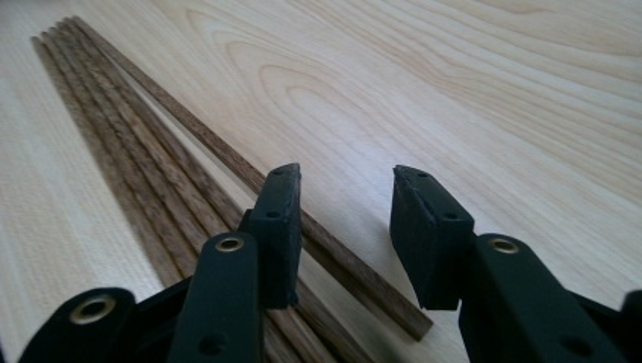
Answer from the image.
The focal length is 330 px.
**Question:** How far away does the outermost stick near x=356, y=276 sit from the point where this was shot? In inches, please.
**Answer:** Estimated at 4 inches.

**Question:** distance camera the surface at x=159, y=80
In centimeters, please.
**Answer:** 17 centimeters.

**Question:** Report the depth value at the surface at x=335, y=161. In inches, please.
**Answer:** Roughly 5 inches.

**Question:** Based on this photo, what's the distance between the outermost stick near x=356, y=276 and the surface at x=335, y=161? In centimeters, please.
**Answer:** 5 centimeters

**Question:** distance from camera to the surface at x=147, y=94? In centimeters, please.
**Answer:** Maybe 16 centimeters.

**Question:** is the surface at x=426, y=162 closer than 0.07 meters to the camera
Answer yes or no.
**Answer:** No.

